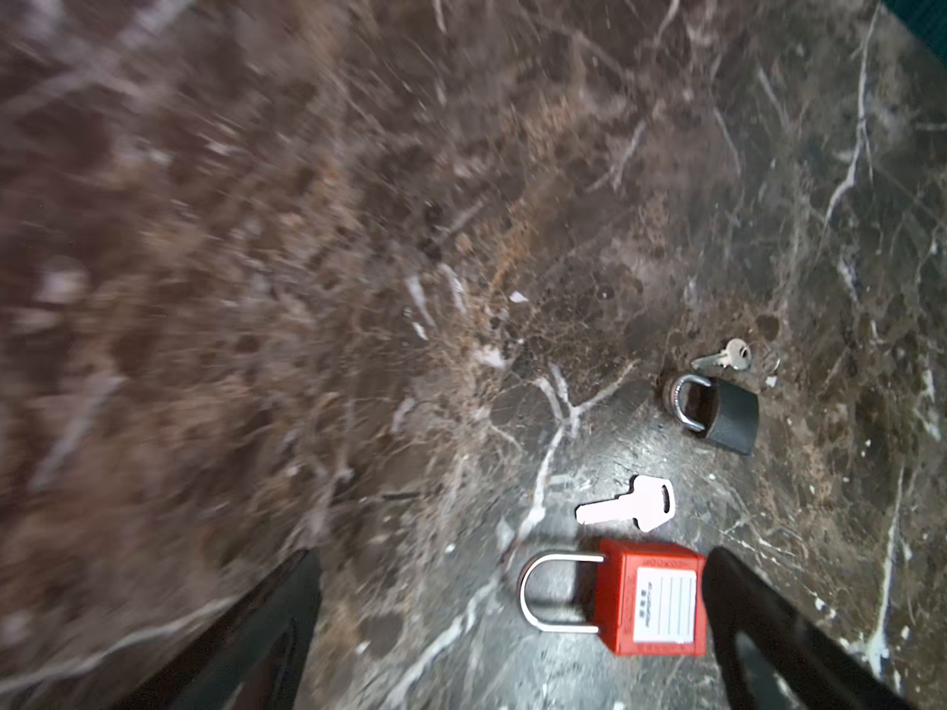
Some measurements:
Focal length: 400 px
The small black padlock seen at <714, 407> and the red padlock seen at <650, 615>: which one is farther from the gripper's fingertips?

small black padlock

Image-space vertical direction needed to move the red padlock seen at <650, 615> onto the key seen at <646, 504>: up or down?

up

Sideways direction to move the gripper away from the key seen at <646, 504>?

left

